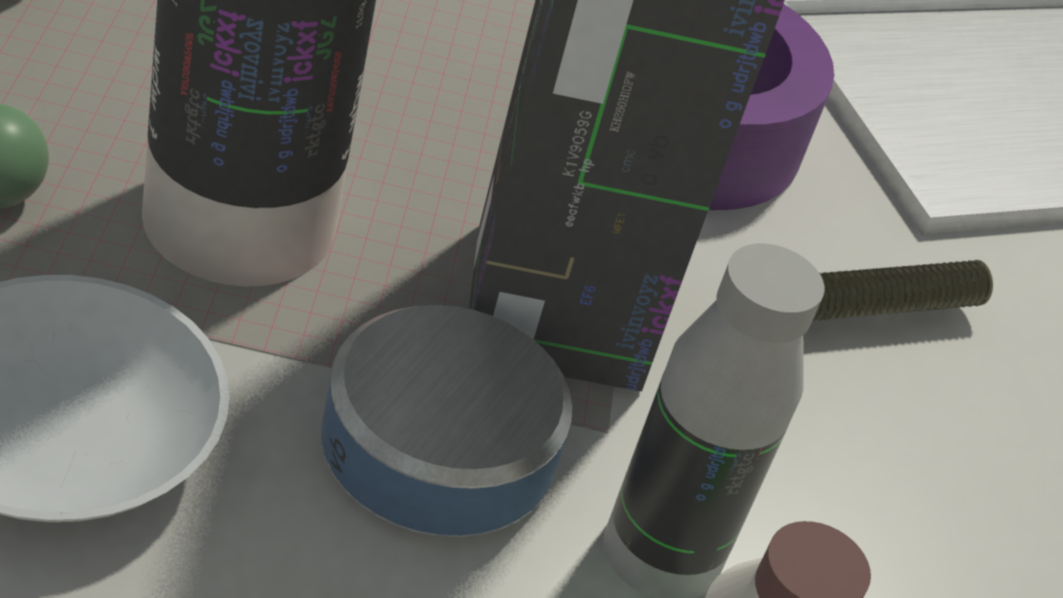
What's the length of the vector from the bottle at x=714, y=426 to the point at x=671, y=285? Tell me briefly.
Roughly 0.100 m.
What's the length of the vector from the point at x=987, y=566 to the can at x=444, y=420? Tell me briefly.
Roughly 0.212 m.
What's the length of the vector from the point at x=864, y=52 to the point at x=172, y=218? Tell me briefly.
Roughly 0.384 m.
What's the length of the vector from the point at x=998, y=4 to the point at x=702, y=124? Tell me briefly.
Roughly 0.410 m.
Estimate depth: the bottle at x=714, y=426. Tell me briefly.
Roughly 0.540 m from the viewpoint.
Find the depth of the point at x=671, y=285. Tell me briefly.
About 0.629 m from the camera.
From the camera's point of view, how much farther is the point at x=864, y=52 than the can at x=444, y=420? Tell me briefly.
by 0.282 m
